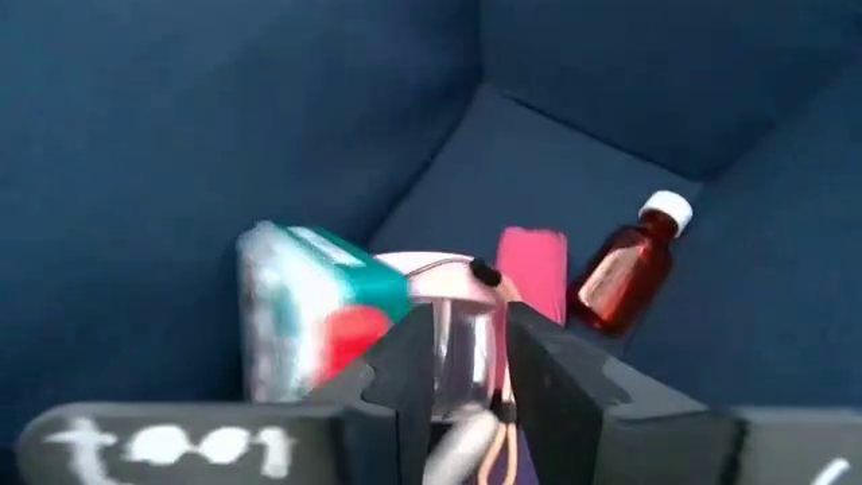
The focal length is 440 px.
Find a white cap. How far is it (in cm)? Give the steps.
Location: (670, 208)
Endpoints: (648, 199), (688, 221)
Span in pixels = sqrt((688 - 648)^2 + (221 - 199)^2) = 46 px
Physical span: about 2.9 cm
Depth = focal length * physical span / span in pixels = 440 * 2.9 / 46 = 27.7 cm
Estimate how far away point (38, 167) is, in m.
0.144
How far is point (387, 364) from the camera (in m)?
0.072
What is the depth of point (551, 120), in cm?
35.5
